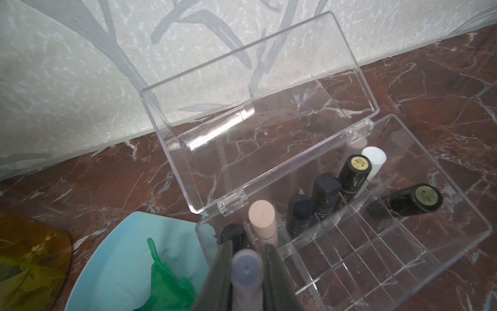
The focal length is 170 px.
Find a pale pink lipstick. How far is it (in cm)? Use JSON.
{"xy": [262, 220], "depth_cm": 11.9}
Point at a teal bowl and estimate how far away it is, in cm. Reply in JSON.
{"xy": [121, 269], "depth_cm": 20.4}
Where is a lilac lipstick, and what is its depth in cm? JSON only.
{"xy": [246, 271], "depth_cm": 7.6}
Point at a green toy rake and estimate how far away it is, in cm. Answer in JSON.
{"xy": [163, 280], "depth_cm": 18.1}
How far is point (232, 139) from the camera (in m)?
0.297
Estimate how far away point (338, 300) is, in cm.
15.7
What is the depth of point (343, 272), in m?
0.168
